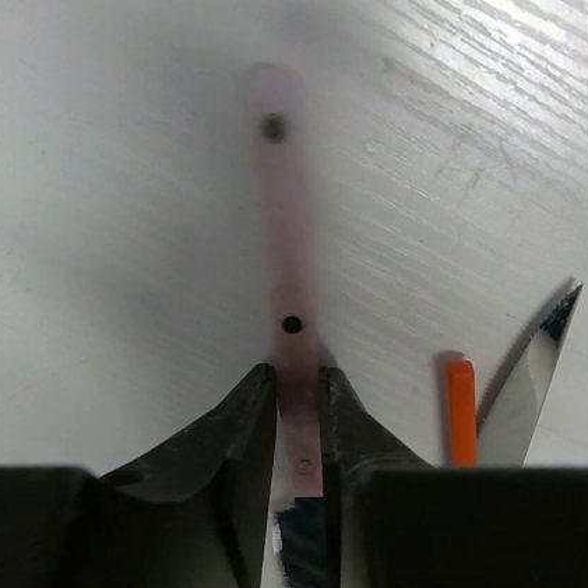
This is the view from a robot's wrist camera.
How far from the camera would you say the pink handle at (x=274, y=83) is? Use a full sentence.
The range from the camera to the pink handle at (x=274, y=83) is 11.6 centimeters.

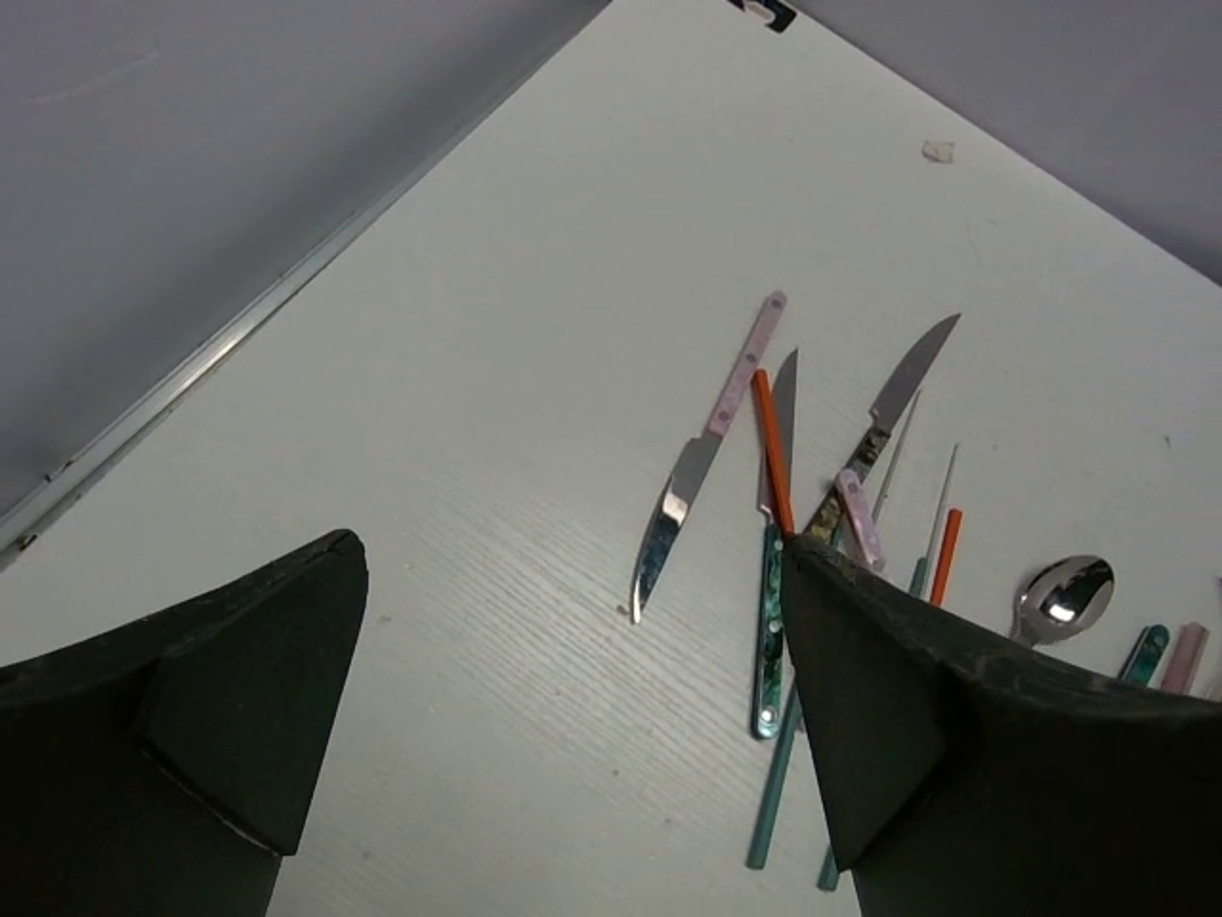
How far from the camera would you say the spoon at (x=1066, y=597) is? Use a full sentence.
The range from the camera to the spoon at (x=1066, y=597) is 42.6 centimeters.

